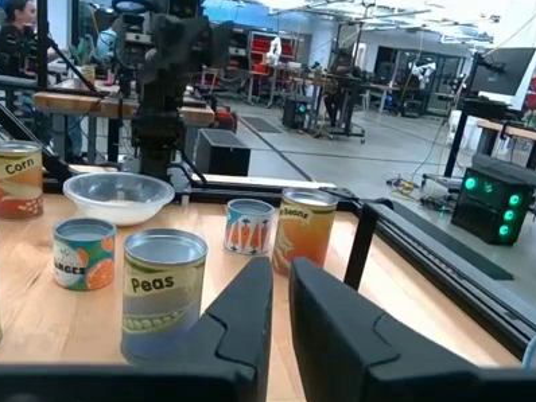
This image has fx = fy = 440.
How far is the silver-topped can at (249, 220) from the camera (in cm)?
62.4
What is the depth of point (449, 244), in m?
3.141
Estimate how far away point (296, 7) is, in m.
5.053
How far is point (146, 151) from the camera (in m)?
0.729
